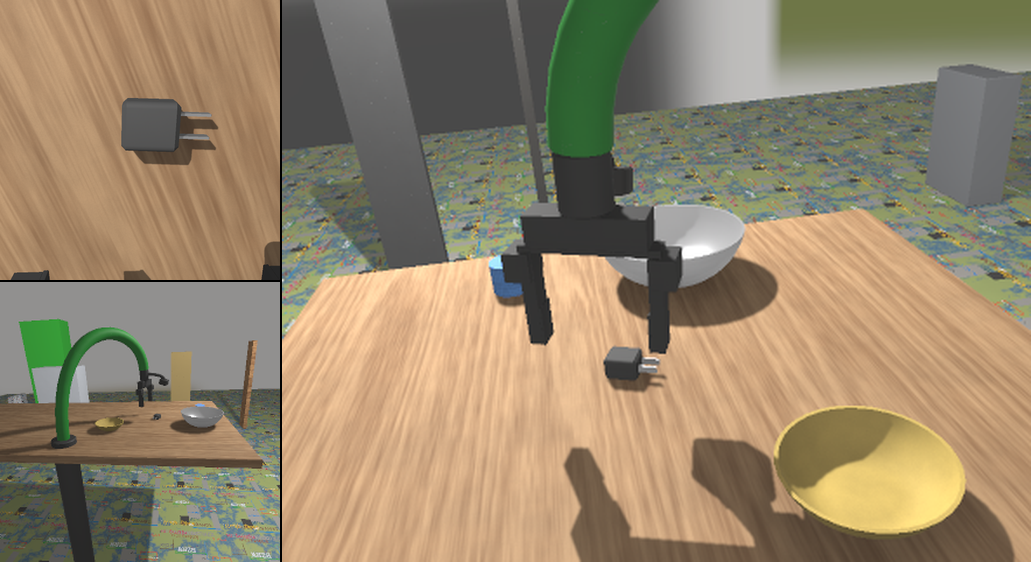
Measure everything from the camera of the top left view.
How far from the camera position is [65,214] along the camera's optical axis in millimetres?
179

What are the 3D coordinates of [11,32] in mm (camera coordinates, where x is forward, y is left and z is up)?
(151, 72, 60)

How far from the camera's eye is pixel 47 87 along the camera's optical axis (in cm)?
15.9

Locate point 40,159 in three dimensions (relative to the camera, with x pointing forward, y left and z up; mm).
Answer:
(169, 63, -12)

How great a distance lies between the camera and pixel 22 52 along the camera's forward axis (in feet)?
0.50

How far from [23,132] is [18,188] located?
3.7cm

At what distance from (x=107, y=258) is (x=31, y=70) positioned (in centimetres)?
13.2

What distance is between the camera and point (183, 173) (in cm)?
17.3

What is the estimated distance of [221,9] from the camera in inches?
5.91

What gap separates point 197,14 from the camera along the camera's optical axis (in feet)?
0.49

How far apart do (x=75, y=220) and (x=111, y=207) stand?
0.03 m

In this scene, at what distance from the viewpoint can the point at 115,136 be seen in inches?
6.56

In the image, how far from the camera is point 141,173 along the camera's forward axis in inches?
6.80

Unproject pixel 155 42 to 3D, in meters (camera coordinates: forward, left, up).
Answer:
(0.154, -0.009, 0.054)

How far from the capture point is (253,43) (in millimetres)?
155
